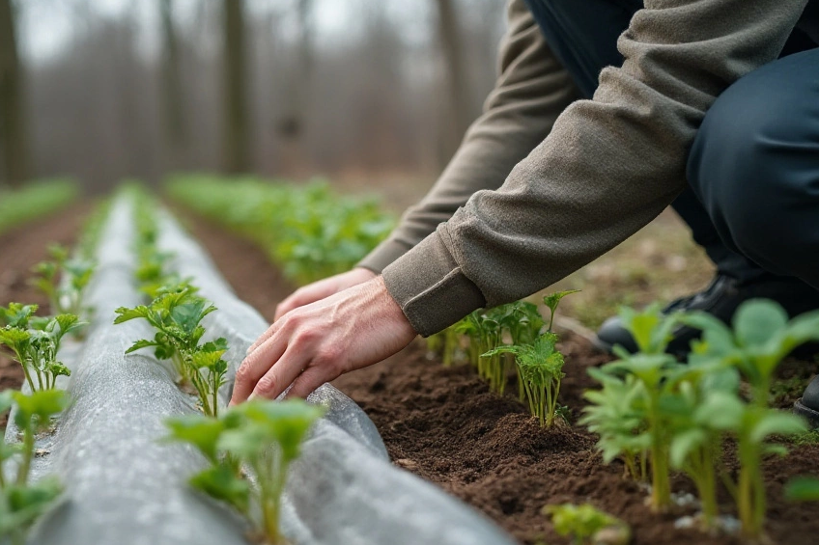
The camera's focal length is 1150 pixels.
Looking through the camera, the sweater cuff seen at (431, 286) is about 40.7 in away.
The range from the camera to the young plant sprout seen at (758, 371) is 31.5 in.
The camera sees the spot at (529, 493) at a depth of 39.5 in.
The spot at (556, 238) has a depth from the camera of 40.8 in.
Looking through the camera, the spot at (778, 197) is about 38.8 in away.
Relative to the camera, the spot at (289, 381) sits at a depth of 40.0 in.
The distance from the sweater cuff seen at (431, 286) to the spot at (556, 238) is 4.8 in.
